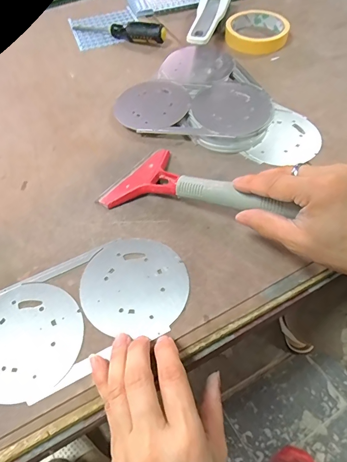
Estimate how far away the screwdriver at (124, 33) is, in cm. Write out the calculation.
Edges: (72, 26), (166, 34)
True size parallel to the image plane ≈ 14.6 cm
Apparent size = sqrt((166 - 72)^2 + (34 - 26)^2) = 94 px
Focal length ≈ 340 px
Distance = focal length * true size / apparent size = 340 * 14.6 / 94 = 52.8 cm
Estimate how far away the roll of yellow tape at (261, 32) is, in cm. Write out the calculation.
Edges: (224, 32), (289, 32)
True size parallel to the image plane ≈ 9.6 cm
Apparent size = 289 - 224 = 65 px
Distance = focal length * true size / apparent size = 340 * 9.6 / 65 = 50.2 cm
